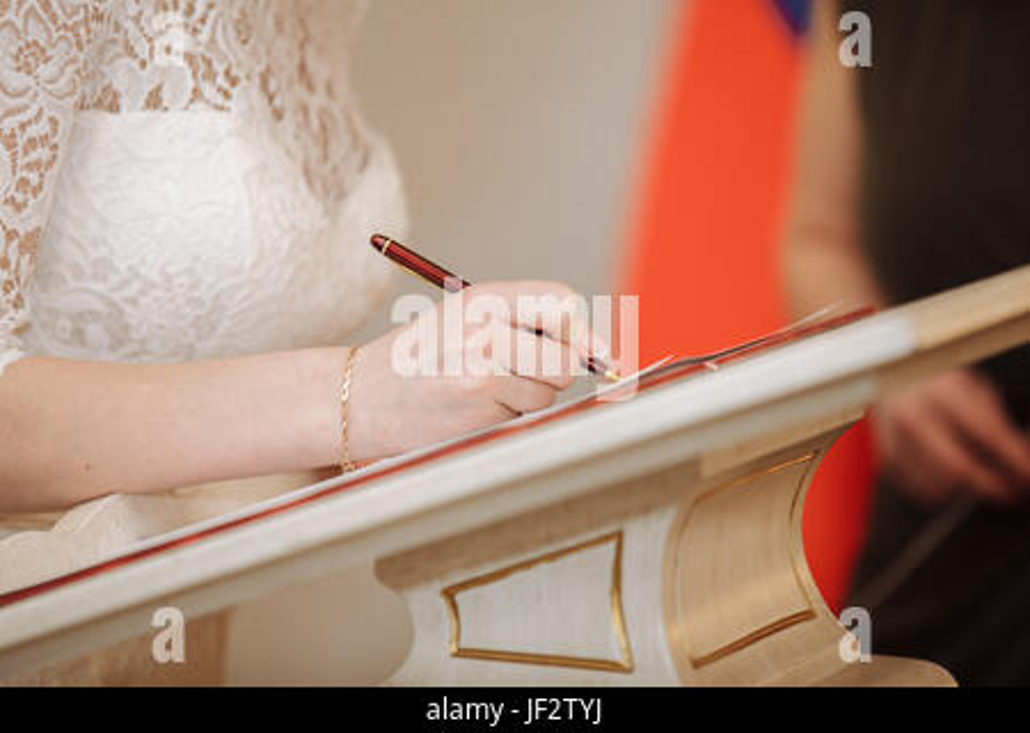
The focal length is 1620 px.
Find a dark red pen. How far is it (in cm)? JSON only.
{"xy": [454, 285], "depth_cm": 74.9}
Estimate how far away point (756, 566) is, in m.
0.60
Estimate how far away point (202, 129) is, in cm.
85.8
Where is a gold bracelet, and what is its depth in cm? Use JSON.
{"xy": [346, 415], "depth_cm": 70.1}
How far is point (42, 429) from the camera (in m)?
0.71
